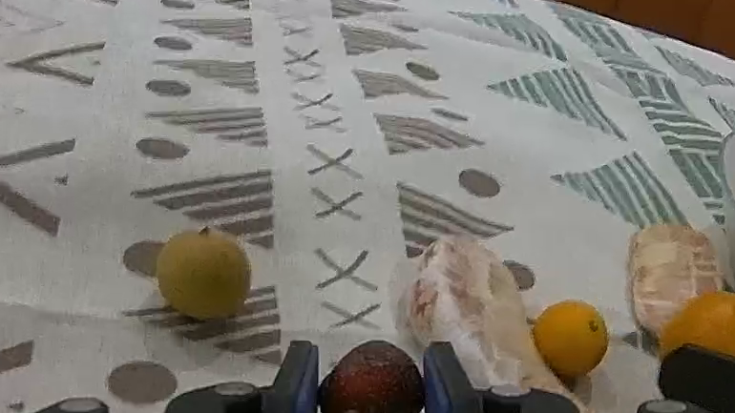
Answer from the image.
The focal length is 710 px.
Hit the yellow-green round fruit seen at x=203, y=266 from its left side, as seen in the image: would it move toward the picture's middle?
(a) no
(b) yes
b
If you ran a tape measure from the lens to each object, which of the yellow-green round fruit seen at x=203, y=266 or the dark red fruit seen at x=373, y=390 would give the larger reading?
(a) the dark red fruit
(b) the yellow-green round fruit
b
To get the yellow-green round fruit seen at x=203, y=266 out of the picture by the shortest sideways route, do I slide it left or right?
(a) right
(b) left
b
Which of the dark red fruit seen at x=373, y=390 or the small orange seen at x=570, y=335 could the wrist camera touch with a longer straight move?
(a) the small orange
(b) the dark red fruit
a
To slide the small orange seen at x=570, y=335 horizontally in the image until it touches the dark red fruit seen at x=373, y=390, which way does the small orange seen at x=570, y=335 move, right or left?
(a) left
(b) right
a
